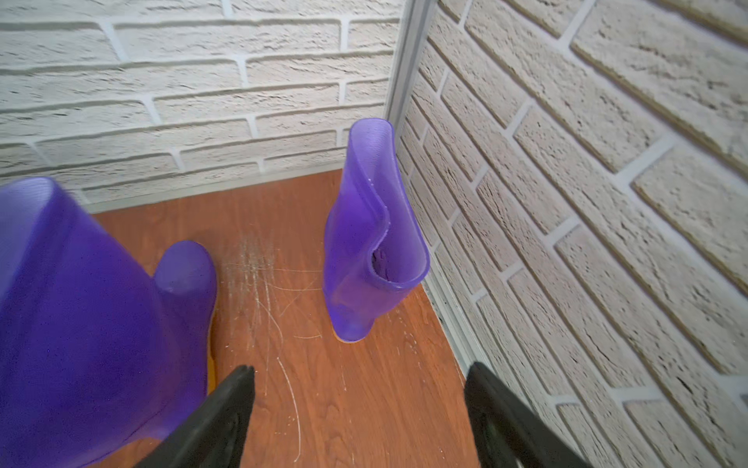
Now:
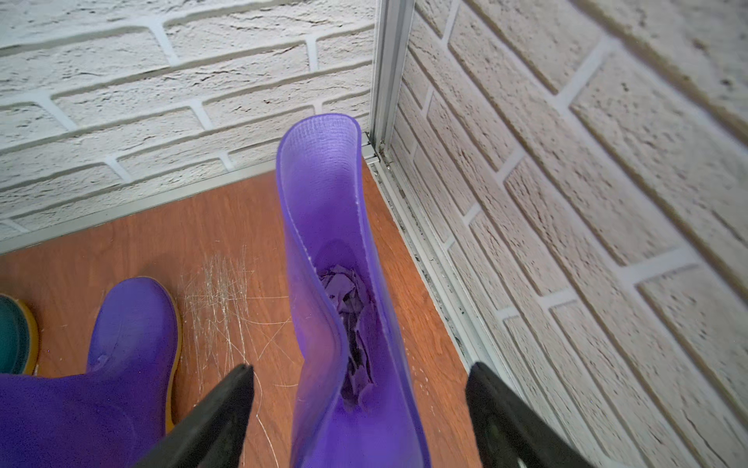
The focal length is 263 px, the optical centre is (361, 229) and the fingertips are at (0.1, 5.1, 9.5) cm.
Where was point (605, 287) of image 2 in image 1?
[538, 252]
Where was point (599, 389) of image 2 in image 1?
[540, 335]
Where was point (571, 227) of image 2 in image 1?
[517, 214]
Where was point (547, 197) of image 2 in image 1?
[502, 195]
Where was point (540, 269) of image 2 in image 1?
[500, 250]
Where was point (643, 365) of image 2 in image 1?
[561, 303]
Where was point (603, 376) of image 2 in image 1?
[541, 322]
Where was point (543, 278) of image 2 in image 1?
[502, 256]
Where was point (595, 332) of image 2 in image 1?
[535, 288]
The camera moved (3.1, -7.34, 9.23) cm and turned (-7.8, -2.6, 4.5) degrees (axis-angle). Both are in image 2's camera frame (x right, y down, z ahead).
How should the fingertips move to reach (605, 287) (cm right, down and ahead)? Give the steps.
Match in image 1: (538, 252)
Lens distortion: small
Corrected for the turn = (538, 252) rotated by (7.8, 2.6, -4.5) degrees = (556, 201)
Disparity in y = 201 - 287 = -86 px
Pixels from centre = 201 - 229 = -28 px
Depth = (focal length × move down - pixels from centre × move ahead) / disparity = (263 × (-7.34) - (-28) × 9.23) / (-86) = (-1930.42 - (-258.44)) / (-86) = -1671.98 / (-86) = 19.4 cm
Right of the camera ≈ 18.2 cm
Down from the camera ≈ 4.0 cm
From the fingertips = (right, down, depth) - fingertips = (18.2, 4.0, 19.4) - (0.1, 5.1, 9.5) = (18.1, -1.1, 9.9) cm
Would closing now pinch that exact spot? no
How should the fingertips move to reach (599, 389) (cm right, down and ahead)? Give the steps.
Match in image 1: (540, 335)
Lens distortion: small
Corrected for the turn = (540, 335) rotated by (7.8, 2.6, -4.5) degrees = (557, 284)
Disparity in y = 284 - 389 = -105 px
Pixels from centre = 284 - 229 = 55 px
Depth = (focal length × move down - pixels from centre × move ahead) / disparity = (263 × (-7.34) - 55 × 9.23) / (-105) = (-1930.42 - 507.65) / (-105) = -2438.07 / (-105) = 23.2 cm
Right of the camera ≈ 21.2 cm
Down from the camera ≈ 13.2 cm
From the fingertips = (right, down, depth) - fingertips = (21.2, 13.2, 23.2) - (0.1, 5.1, 9.5) = (21.1, 8.1, 13.7) cm
Would closing now pinch that exact spot? no
